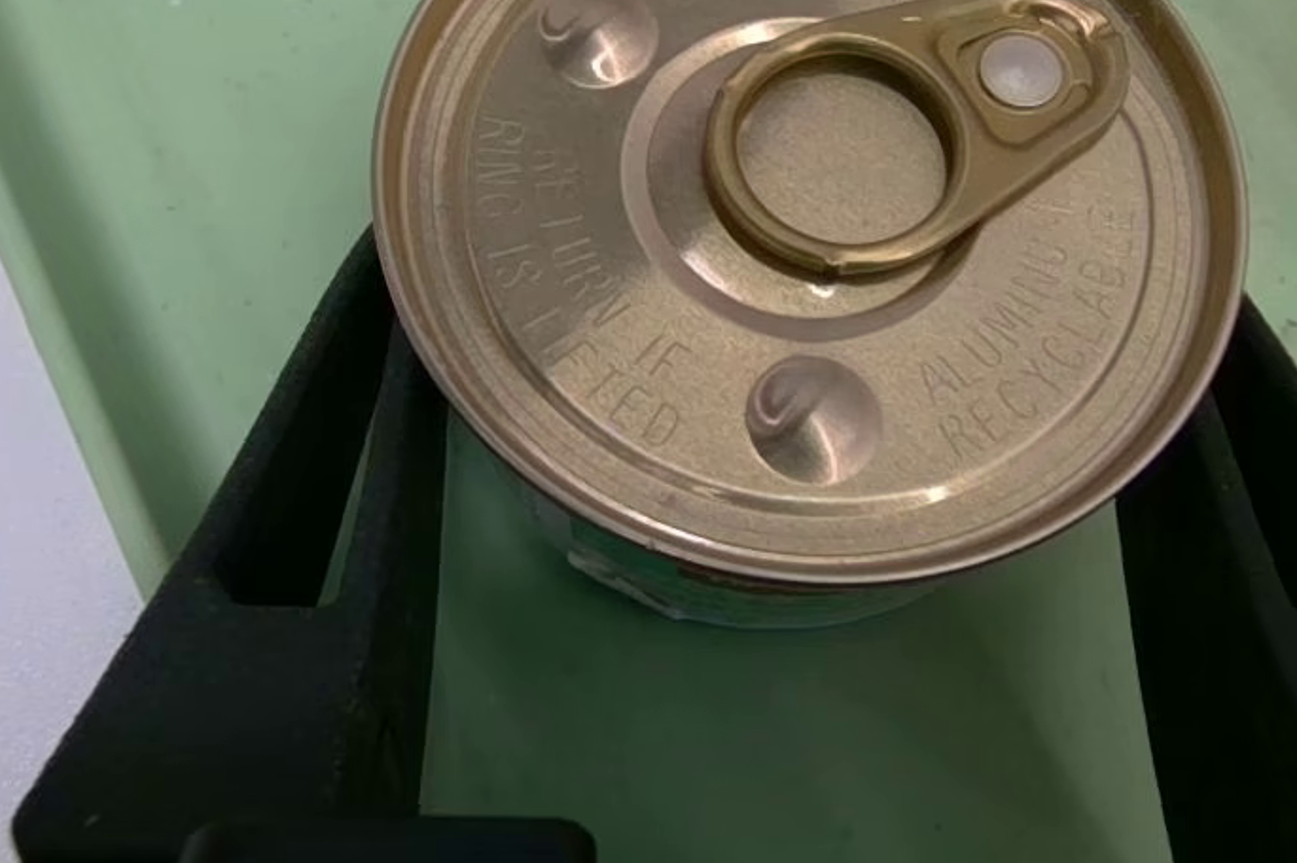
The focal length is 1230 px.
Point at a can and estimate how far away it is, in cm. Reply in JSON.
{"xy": [807, 199], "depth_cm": 9.4}
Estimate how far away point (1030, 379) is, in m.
0.090
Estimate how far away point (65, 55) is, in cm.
13.4
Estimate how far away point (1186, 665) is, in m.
0.091
